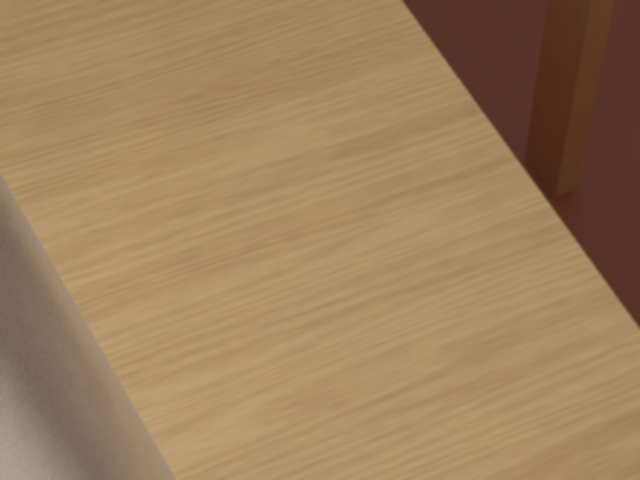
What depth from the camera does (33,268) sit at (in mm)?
328

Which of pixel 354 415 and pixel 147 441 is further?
pixel 354 415

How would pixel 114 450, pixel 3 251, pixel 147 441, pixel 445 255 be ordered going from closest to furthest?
pixel 3 251, pixel 114 450, pixel 147 441, pixel 445 255

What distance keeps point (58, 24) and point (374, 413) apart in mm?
409

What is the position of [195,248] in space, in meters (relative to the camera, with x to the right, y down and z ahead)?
(-0.080, 0.005, 0.851)

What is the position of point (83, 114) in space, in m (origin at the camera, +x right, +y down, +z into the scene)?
(-0.166, -0.088, 0.929)

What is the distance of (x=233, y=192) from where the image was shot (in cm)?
88.1

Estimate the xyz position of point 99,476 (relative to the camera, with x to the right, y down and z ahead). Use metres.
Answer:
(-0.063, 0.067, 0.379)

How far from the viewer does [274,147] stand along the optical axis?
90.6cm

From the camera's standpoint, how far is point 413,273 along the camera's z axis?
0.835m

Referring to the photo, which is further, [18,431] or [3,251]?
[18,431]

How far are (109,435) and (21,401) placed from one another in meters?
0.054

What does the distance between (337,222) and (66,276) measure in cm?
17.7

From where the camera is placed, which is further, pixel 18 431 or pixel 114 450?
pixel 114 450

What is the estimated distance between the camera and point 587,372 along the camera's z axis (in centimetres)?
78.6

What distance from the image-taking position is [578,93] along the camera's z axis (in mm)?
1681

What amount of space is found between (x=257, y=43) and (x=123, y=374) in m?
0.297

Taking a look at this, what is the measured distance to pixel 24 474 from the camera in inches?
13.74

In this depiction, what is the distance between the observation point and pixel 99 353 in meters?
0.383

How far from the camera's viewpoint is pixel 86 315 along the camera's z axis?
819 mm

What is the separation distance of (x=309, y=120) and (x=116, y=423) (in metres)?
0.556

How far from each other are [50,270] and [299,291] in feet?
1.591

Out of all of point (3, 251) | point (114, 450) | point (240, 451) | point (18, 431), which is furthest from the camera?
point (240, 451)
